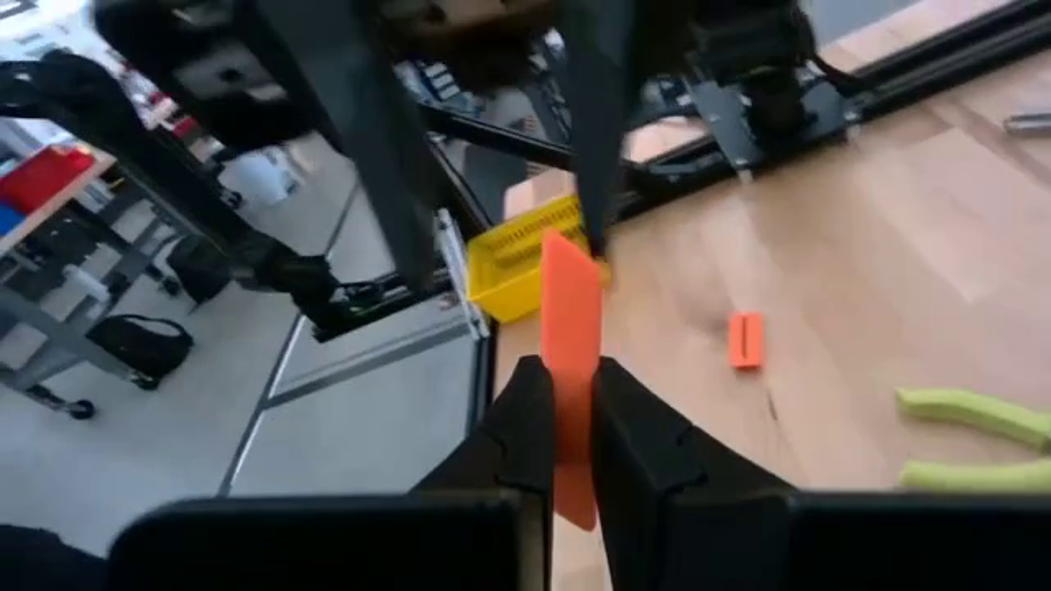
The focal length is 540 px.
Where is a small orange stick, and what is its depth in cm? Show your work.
Location: (570, 278)
Edges: (570, 242), (570, 521)
Size in the image = 521 - 242 = 279 px
True size ≈ 5.4 cm
Depth = focal length · true size / size in the image = 540 · 5.4 / 279 = 10.5 cm
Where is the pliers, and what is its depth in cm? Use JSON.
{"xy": [1005, 419], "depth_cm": 29.5}
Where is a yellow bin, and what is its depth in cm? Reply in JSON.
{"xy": [504, 248], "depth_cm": 63.4}
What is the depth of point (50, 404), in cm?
317.0
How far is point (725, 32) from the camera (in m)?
0.473
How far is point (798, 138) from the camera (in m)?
0.535
